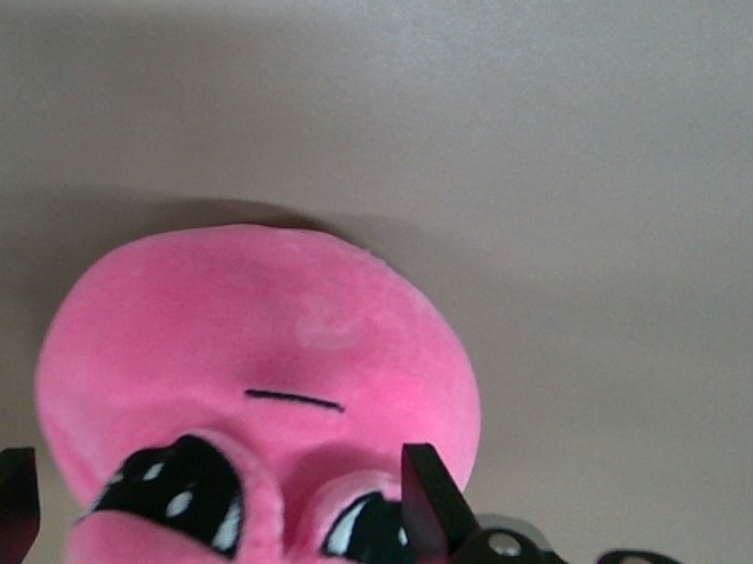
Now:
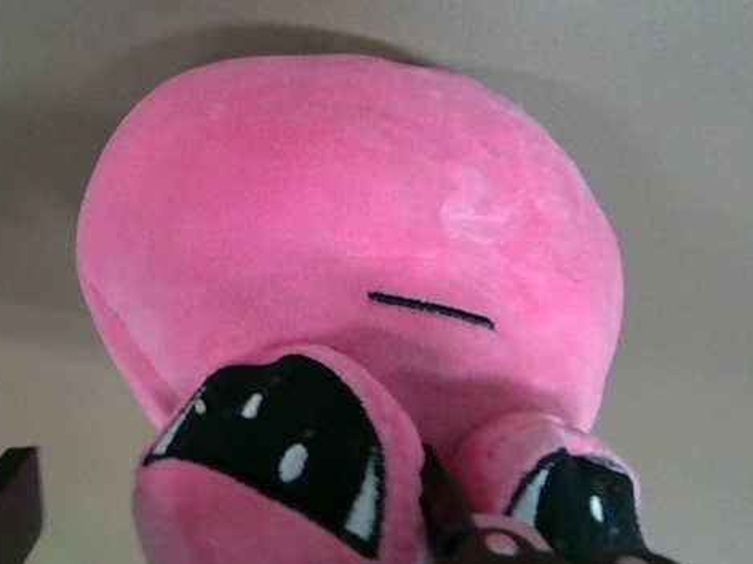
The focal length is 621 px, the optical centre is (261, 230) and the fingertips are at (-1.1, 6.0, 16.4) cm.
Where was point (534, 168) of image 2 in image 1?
[372, 294]
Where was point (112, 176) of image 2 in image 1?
[62, 325]
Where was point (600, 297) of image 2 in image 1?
[439, 388]
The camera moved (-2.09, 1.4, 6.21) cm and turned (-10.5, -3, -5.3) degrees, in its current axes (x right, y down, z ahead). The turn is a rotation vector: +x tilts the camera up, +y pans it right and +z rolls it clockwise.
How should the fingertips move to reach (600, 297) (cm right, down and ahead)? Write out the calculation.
Same point in image 1: (439, 388)
Lens distortion: small
With the camera's turn undone = (439, 388) rotated by (10.5, 3, 5.3) degrees = (459, 289)
Parallax in x = 459 - 600 = -141 px
Pixels from centre = 459 - 261 = 198 px
Depth = (focal length * move right - pixels from centre * move ahead) / parallax = (621 * (-2.09) - 198 * 6.21) / (-141) = (-1297.89 - 1229.58) / (-141) = -2527.47 / (-141) = 17.9 cm
Right of the camera = (x - centre x) * depth / focal length = (600 - 261) * 17.9 / 621 = 9.8 cm
Down from the camera = (y - centre y) * depth / focal length = (297 - 230) * 17.9 / 621 = 1.9 cm
Offset = (right, down, depth) - fingertips = (9.8, 1.9, 17.9) - (-1.1, 6.0, 16.4) = (10.9, -4.1, 1.5) cm
If I closed now, would that point be between the fingertips? no
